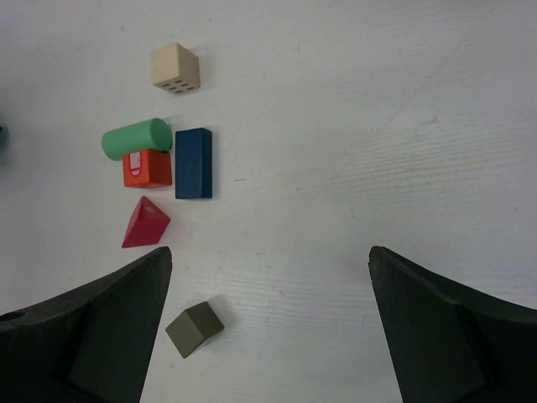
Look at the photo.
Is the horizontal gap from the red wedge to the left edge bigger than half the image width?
no
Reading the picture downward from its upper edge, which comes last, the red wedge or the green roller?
the red wedge
